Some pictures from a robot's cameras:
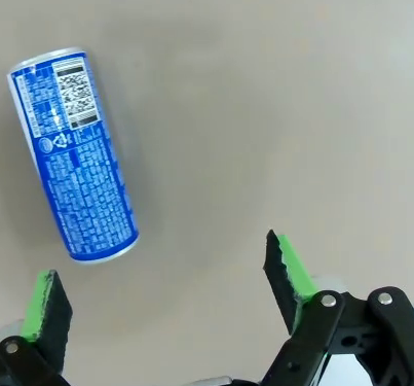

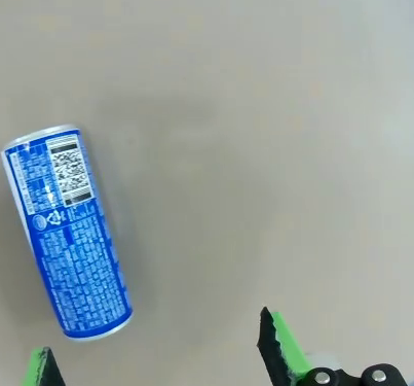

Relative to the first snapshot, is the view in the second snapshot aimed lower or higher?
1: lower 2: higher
2
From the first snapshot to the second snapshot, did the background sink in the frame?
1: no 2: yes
2
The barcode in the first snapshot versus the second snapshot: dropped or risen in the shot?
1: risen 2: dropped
1
